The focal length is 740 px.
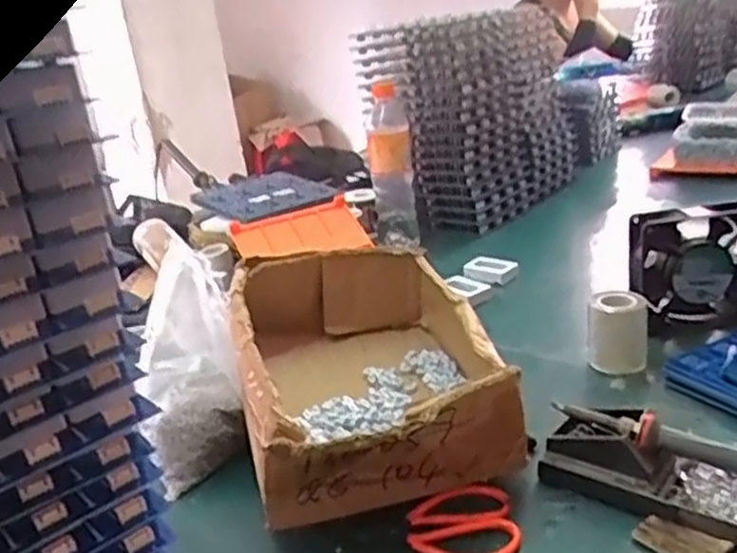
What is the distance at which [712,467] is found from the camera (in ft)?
1.685

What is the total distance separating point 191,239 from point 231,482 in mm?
516

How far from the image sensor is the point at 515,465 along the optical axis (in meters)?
0.560

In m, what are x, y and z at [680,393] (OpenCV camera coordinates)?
(0.265, 0.100, 0.632)

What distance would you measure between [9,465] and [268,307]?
36.8 cm

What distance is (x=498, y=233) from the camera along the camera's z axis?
110.0 centimetres

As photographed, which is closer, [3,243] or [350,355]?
[3,243]

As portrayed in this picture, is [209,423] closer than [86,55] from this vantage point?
Yes

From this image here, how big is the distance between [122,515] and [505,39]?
1.068 metres

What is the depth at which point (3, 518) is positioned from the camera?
1.210 feet

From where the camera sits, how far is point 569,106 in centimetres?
136.5

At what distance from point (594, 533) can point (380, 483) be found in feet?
0.492

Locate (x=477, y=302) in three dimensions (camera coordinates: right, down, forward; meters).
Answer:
(0.130, 0.031, 0.890)

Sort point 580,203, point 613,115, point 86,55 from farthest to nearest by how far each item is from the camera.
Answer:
point 86,55
point 613,115
point 580,203

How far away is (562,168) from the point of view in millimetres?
1311

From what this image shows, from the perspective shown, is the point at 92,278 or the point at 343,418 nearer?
the point at 92,278

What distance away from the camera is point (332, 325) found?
74.8cm

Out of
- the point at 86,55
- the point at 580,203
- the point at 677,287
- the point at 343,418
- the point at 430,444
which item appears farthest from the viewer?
the point at 86,55

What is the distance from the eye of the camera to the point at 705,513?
499 millimetres

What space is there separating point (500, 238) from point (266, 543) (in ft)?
2.145

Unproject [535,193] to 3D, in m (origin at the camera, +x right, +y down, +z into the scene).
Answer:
(0.277, -0.138, 1.237)

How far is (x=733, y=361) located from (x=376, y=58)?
0.733 meters

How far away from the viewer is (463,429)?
0.531 metres
